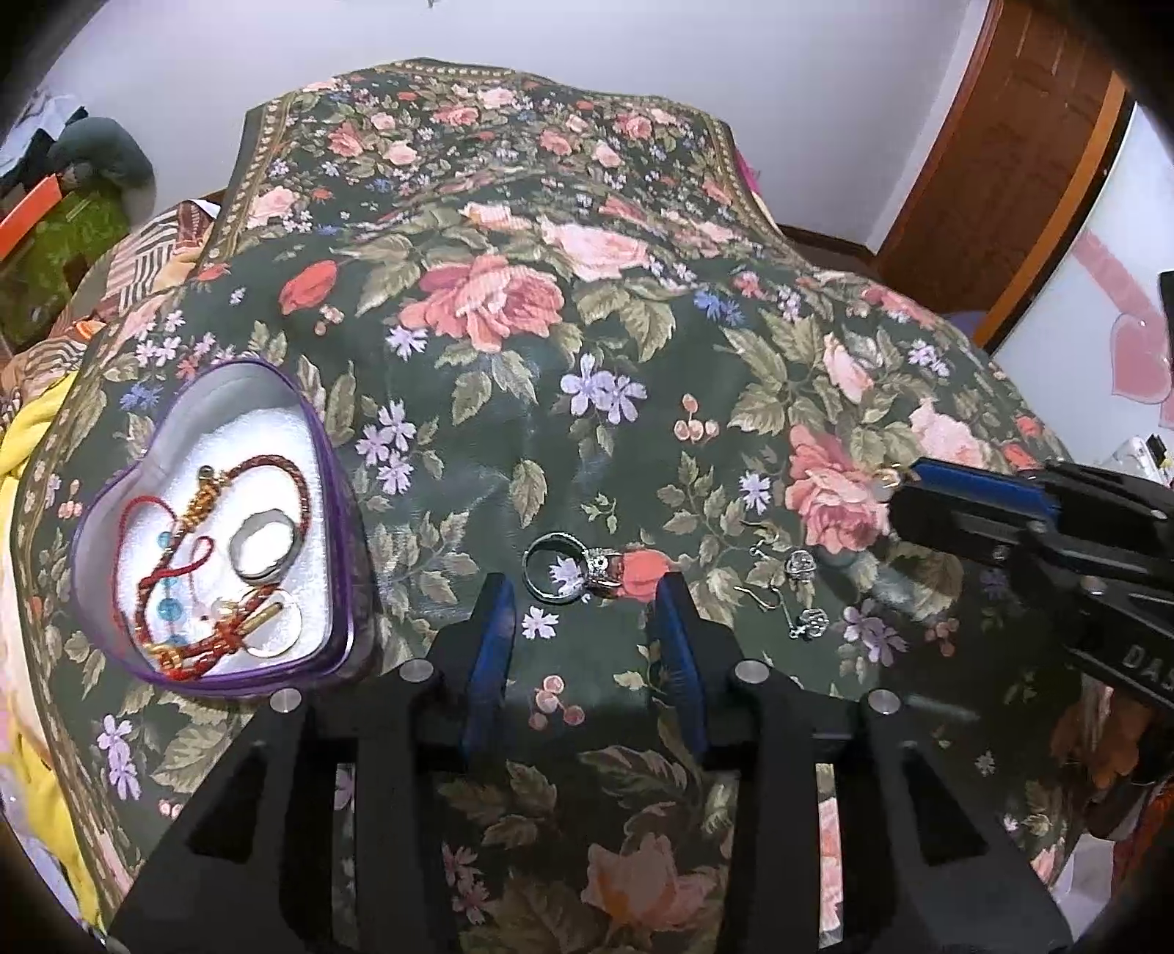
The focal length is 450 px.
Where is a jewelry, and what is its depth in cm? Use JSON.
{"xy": [601, 564], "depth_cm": 13.7}
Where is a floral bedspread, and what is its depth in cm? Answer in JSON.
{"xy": [532, 299], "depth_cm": 15.8}
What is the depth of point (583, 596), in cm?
13.2
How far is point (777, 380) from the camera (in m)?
0.173
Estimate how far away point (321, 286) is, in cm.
14.5
